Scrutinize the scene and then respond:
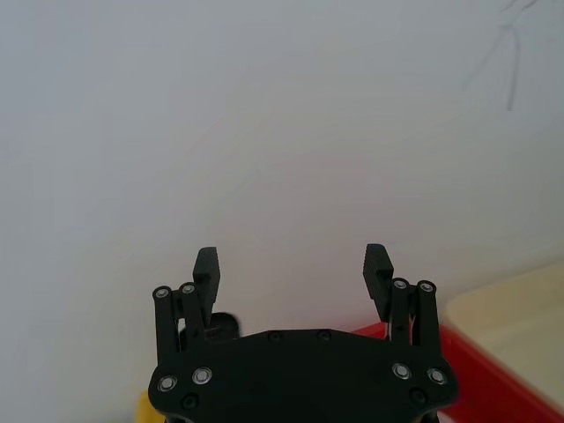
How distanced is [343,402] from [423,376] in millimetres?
25

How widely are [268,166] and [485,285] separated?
390 mm

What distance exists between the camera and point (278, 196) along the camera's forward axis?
38.6 centimetres

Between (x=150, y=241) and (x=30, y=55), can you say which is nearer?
(x=30, y=55)

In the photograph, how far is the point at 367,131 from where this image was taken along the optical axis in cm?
39.8

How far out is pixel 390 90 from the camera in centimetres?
39.2

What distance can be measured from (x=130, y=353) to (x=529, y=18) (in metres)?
0.610

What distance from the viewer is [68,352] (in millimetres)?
360

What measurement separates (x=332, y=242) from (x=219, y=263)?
137mm

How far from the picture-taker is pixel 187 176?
0.351m

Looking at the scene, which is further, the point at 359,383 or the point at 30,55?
the point at 30,55

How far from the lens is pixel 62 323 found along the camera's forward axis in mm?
349

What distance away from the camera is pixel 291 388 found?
3.74 inches

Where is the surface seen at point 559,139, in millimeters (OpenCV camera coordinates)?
(396, -104, 489)

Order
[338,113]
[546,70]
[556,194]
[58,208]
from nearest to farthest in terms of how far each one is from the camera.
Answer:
[58,208]
[338,113]
[546,70]
[556,194]

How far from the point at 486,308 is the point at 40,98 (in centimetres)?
56.6

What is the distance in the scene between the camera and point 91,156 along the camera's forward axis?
32.1 cm

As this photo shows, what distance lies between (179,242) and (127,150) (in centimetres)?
10.6

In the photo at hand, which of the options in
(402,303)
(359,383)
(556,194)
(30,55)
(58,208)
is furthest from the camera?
(556,194)

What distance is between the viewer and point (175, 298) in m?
0.147

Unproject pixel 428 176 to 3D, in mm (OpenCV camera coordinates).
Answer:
(188, -46, 441)

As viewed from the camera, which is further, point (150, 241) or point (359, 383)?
point (150, 241)

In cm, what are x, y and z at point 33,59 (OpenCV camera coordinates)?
(-20.8, -12.9, 28.8)
